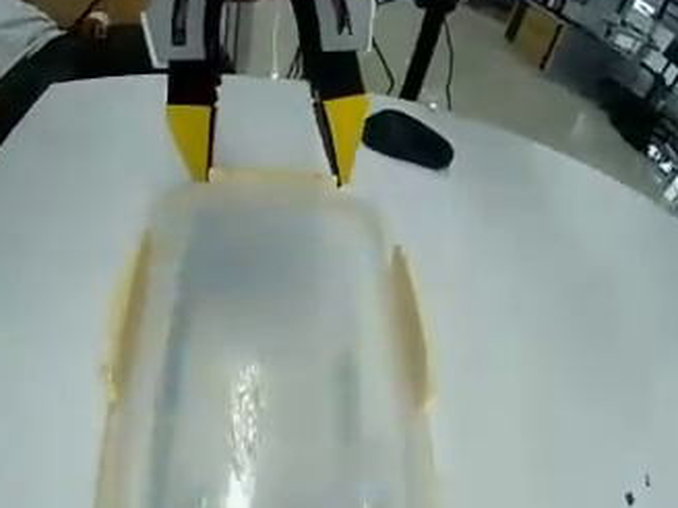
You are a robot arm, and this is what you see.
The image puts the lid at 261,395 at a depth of 8 in.
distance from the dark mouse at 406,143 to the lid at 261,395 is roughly 13 in
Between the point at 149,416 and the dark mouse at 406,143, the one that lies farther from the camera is the dark mouse at 406,143.
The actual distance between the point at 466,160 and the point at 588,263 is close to 7 in.
